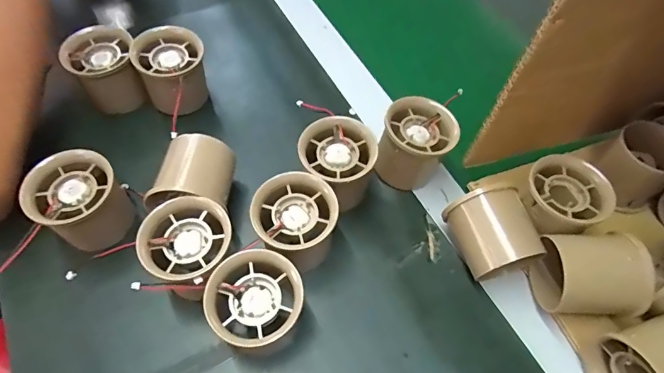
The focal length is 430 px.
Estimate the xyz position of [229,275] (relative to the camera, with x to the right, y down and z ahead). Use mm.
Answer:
(-61, 53, 256)

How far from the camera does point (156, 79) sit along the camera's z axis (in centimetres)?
33.8

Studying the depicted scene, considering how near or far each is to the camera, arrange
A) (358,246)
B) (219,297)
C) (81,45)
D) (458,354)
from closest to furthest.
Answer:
1. (219,297)
2. (458,354)
3. (358,246)
4. (81,45)

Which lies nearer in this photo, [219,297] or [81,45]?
[219,297]

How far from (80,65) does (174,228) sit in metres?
0.175

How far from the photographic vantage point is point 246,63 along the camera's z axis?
0.462 metres

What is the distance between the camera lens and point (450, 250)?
1.041 ft

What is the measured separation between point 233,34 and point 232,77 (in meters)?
0.045

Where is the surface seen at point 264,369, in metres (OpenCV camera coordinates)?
(-0.043, 0.117, 0.272)

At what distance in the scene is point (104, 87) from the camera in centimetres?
34.7

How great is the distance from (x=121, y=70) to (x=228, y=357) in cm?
23.9

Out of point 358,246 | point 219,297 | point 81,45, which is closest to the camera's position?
point 219,297

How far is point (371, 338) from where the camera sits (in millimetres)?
284

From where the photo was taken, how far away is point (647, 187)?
323 millimetres

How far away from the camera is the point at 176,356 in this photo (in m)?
0.274

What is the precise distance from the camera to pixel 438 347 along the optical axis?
281mm

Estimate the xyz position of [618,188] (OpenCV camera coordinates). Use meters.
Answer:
(0.224, 0.001, 0.334)

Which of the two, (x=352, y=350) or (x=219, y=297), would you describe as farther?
(x=352, y=350)

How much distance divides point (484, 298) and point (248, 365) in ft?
0.538

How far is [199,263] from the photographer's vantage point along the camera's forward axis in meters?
0.258

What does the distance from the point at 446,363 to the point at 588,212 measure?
5.44 inches

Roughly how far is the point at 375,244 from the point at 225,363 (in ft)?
0.427

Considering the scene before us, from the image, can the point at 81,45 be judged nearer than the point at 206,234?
No
